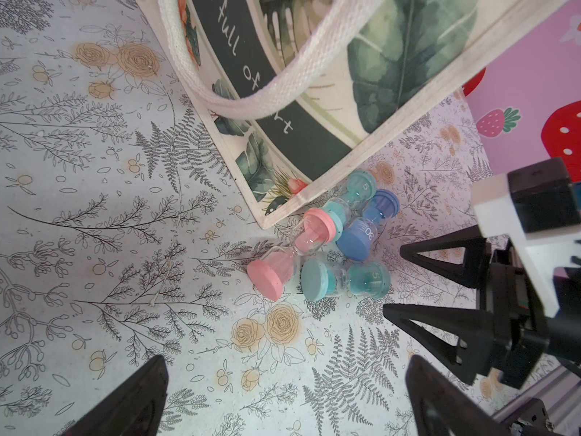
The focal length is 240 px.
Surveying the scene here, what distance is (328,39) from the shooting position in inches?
4.61

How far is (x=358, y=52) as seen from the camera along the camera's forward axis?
13.6 cm

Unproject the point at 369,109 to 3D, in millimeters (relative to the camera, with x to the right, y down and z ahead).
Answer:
(50, -63, 155)

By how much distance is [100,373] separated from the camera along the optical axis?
0.608 feet

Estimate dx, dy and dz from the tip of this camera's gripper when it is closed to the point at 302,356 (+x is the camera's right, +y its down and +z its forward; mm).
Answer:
(13, 85, 163)

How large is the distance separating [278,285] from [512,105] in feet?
2.445

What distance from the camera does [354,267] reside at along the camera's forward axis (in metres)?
0.297

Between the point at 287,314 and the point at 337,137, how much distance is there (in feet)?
0.583

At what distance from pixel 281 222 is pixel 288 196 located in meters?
0.034

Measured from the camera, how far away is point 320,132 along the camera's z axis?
0.188 m

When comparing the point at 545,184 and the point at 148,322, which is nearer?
the point at 545,184

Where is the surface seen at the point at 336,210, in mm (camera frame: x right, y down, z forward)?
(53, -7, 285)

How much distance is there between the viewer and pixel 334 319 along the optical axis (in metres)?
0.285

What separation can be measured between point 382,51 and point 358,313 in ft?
0.858

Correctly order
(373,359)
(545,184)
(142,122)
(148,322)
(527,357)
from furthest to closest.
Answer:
1. (373,359)
2. (142,122)
3. (148,322)
4. (527,357)
5. (545,184)

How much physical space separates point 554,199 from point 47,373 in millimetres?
346

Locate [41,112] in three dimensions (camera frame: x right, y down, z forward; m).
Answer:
(-0.224, -0.089, 0.222)

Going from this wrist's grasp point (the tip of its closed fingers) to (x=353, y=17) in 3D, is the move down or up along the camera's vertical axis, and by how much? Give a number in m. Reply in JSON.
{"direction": "up", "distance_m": 0.136}

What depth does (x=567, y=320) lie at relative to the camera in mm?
158

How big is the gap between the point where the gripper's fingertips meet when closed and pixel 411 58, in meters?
0.146

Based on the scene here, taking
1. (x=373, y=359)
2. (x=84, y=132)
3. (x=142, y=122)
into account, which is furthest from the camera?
(x=373, y=359)

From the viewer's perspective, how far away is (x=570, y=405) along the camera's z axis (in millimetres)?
419

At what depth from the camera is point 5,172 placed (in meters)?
0.199

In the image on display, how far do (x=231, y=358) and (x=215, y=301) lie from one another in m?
0.051

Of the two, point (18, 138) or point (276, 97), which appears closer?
point (276, 97)

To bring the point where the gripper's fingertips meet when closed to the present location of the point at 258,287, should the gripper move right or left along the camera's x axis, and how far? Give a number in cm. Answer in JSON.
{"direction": "left", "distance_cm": 3.3}

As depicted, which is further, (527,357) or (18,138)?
(18,138)
